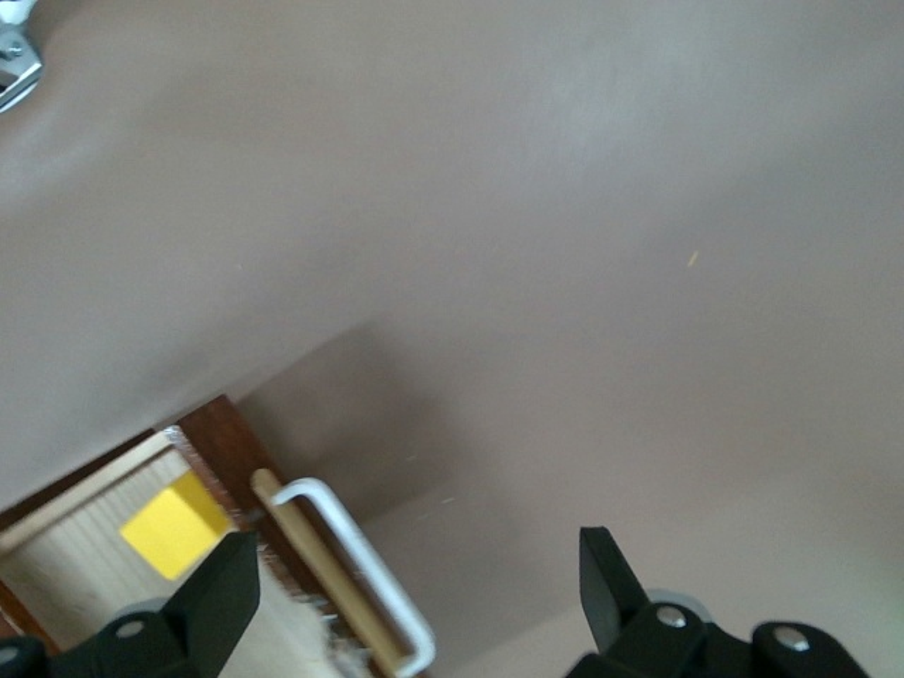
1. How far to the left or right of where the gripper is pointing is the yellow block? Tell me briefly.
About 0.171m to the left.
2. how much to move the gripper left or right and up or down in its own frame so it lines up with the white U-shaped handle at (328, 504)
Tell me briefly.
You'd move 0.077m to the left and 0.080m down.
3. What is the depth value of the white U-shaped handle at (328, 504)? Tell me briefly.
I'd say 0.383m.
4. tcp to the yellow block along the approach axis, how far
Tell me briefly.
Something like 0.191m.
